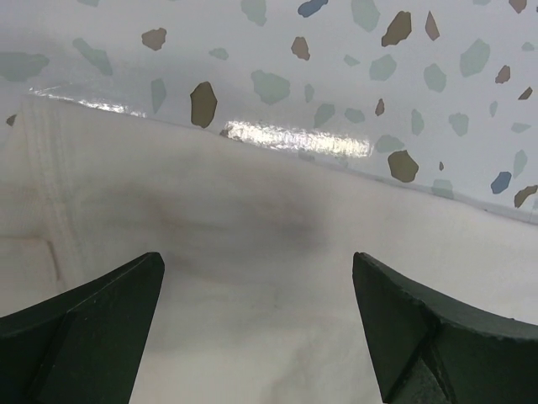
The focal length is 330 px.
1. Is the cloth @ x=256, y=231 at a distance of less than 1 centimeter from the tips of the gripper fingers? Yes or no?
No.
